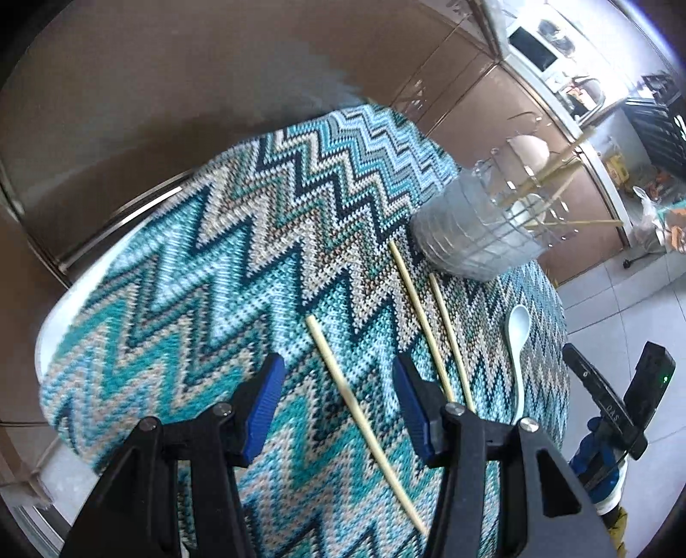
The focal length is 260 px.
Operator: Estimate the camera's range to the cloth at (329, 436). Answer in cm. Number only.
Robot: 13.9
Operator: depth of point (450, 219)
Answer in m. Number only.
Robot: 0.204
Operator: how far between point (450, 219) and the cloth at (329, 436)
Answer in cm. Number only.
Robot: 18.9
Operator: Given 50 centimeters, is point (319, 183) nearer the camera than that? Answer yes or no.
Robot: yes
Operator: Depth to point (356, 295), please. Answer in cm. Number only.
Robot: 18.8
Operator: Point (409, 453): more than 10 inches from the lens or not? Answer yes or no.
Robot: no
